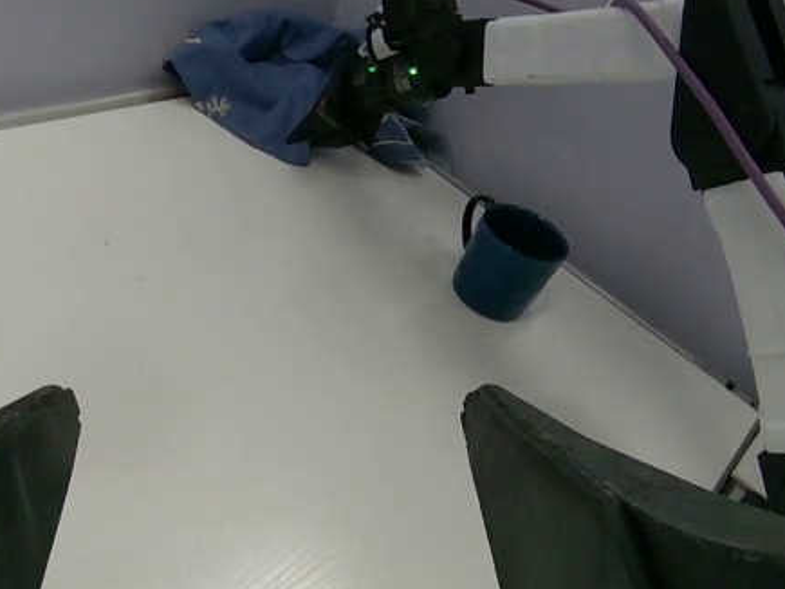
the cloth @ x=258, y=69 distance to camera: 86 centimeters.
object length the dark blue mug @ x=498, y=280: 12 centimeters.
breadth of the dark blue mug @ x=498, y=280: 8 centimeters.
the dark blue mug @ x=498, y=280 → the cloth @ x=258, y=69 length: 40 centimeters.
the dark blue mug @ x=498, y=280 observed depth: 68 centimeters.
